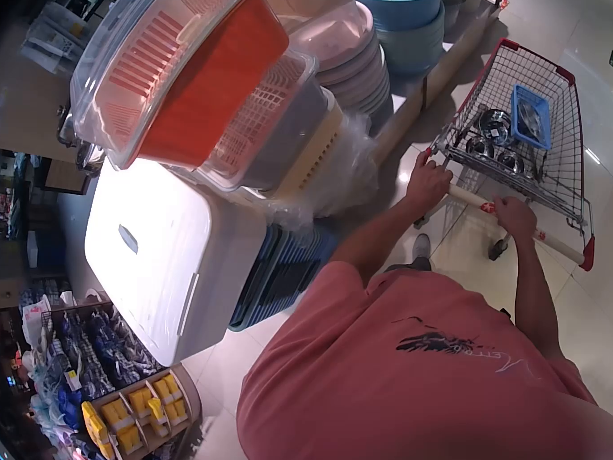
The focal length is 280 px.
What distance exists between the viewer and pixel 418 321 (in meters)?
0.31

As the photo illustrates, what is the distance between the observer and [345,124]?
741mm

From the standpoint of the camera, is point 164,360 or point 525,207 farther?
point 164,360

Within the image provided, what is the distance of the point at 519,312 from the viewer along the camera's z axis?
0.36m

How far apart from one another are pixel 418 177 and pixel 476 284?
1.09m

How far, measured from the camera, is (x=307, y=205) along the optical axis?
2.531 ft

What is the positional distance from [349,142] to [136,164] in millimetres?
623

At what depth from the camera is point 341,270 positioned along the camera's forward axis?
1.250 ft

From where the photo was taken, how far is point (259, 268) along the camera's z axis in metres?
0.81

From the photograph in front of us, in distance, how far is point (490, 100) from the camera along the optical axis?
0.92 metres

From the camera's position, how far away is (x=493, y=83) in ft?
2.94

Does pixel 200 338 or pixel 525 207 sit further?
pixel 200 338

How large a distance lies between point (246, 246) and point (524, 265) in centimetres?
64.5

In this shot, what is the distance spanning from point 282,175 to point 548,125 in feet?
3.60

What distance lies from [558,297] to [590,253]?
108.1 cm

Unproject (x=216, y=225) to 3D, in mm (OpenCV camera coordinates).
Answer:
(-181, -11, 529)

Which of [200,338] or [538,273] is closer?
[538,273]

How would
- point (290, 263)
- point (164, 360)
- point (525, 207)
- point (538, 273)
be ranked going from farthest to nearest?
point (290, 263) → point (164, 360) → point (525, 207) → point (538, 273)

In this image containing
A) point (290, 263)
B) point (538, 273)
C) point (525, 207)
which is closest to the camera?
point (538, 273)

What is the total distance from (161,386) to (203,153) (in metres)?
2.18

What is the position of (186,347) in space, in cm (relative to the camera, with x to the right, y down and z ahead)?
(-30.9, 27.3, 58.1)

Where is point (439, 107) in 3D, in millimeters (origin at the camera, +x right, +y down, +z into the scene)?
(766, -773, 1409)

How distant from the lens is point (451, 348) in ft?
0.89
